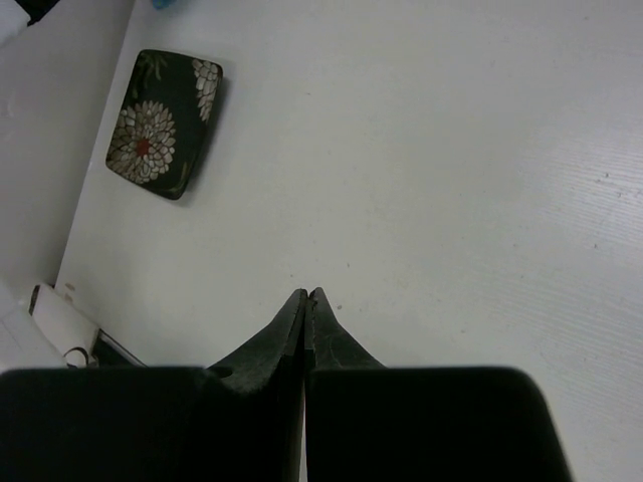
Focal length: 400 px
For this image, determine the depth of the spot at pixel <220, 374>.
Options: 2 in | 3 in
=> 3 in
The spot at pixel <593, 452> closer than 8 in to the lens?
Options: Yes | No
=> No
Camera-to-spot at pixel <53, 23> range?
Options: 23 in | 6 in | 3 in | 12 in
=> 23 in
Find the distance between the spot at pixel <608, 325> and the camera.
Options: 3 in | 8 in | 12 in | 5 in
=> 12 in
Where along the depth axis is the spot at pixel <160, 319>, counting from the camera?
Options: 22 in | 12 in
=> 22 in
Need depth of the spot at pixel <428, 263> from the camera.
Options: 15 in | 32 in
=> 15 in
